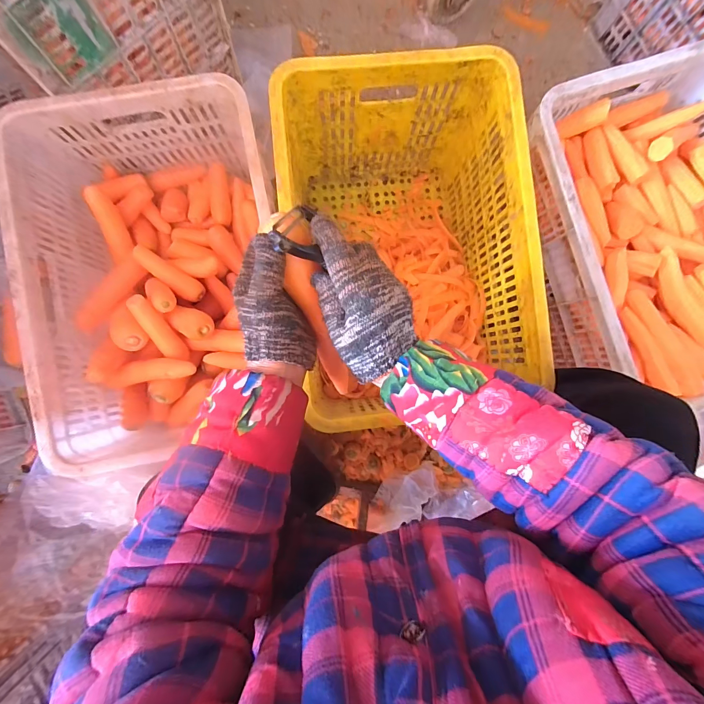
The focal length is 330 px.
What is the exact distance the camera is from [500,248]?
558mm

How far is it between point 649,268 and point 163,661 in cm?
75.0

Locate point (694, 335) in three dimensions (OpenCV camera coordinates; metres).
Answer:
(0.548, -0.027, 0.531)

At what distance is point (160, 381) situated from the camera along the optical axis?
0.570m

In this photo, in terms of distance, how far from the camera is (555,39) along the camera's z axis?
0.810 metres

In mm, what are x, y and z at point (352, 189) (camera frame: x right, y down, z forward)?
(2, -371, 759)

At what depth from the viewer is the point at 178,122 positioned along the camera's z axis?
0.531 metres

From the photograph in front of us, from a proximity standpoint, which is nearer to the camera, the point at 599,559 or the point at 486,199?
the point at 599,559

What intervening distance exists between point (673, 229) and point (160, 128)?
0.886m

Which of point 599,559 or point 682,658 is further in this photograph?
point 599,559

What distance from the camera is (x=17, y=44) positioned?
42.3cm

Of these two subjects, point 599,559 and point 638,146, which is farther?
point 638,146

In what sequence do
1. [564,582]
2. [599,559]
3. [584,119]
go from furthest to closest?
[584,119], [599,559], [564,582]

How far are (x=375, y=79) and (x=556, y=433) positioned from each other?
0.545m

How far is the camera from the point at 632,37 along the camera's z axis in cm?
73.5

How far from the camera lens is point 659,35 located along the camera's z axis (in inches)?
27.33

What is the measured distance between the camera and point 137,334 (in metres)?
0.529

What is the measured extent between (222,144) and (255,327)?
49.9cm

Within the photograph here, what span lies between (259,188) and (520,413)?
1.469 feet

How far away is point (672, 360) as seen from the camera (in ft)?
1.670

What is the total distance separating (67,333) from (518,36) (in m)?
1.168

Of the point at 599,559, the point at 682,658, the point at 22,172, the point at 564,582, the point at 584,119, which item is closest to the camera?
the point at 682,658

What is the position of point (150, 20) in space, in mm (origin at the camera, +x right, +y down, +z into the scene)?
(-308, -508, 509)
